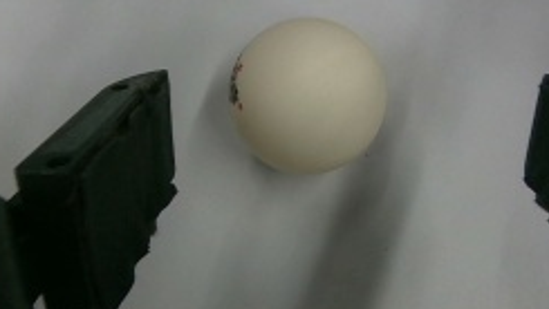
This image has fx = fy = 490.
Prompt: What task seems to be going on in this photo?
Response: A gripper seems to be positioned to pick up a ball.

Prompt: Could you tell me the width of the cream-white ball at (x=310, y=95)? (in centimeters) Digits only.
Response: 3.7

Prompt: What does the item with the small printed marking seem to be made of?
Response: smooth plastic

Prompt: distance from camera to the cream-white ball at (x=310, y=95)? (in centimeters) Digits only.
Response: 10.8

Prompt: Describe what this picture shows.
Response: A cream-white ball with a small red and dark printed mark sits on a pale surface between two black gripper jaws.

